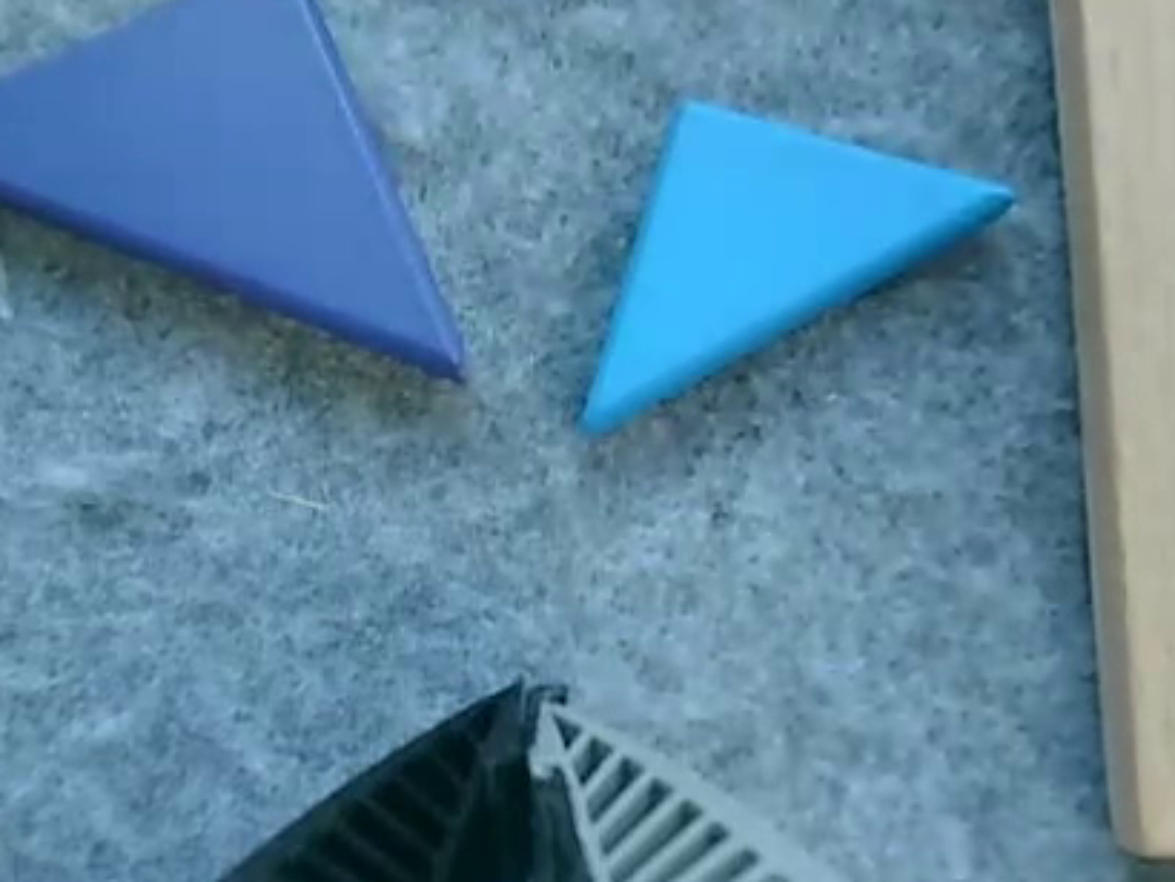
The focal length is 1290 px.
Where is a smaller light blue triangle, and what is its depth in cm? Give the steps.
Location: (775, 221)
Opposite edges: (686, 104), (803, 321)
Apparent size = sqrt((803 - 686)**2 + (321 - 104)**2) = 247 px
Real size ~ 2.4 cm
Distance from the camera = focal length * real size / apparent size = 1290 * 2.4 / 247 = 12.5 cm
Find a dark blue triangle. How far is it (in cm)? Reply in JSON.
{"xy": [196, 136], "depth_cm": 13.0}
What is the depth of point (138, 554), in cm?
13.7
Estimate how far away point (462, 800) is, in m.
0.111
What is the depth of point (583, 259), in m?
0.136
